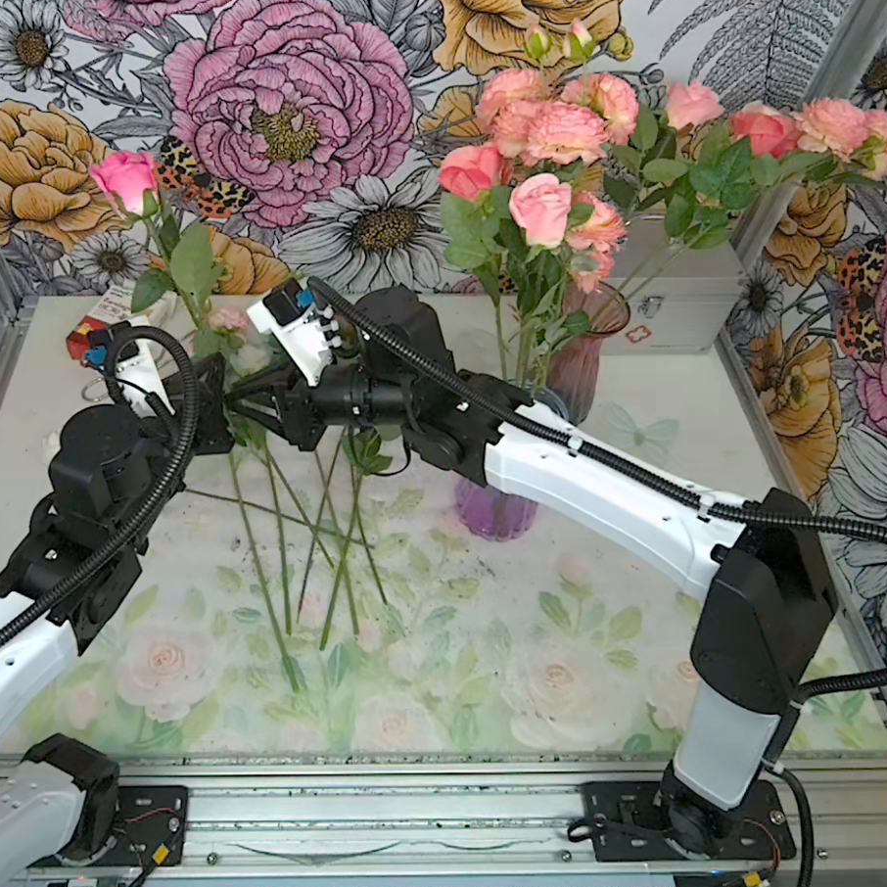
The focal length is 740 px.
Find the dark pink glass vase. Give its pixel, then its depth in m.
(576, 359), 0.982 m
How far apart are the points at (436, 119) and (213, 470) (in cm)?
57.2
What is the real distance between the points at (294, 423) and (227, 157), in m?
0.542
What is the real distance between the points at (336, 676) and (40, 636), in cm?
43.5
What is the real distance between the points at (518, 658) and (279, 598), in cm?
29.1
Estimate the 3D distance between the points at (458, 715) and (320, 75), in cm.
80.1
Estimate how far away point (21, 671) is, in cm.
49.1
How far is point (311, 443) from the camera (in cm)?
67.4
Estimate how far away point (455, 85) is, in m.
0.996
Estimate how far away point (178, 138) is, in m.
1.045
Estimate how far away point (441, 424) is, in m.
0.594
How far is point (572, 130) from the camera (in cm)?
66.4
